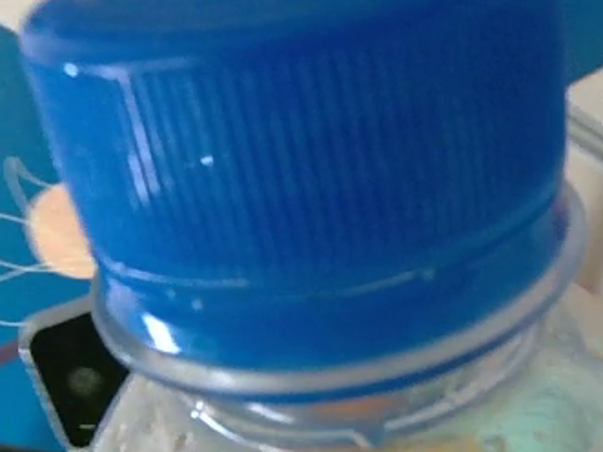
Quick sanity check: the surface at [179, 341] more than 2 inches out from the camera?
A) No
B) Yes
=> B
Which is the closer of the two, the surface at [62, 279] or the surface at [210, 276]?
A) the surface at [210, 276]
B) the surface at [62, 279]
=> A
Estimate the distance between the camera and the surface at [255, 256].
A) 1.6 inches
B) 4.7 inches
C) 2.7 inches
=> C
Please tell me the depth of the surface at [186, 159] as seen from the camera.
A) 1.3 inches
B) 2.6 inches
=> B
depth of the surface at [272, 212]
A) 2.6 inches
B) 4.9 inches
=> A
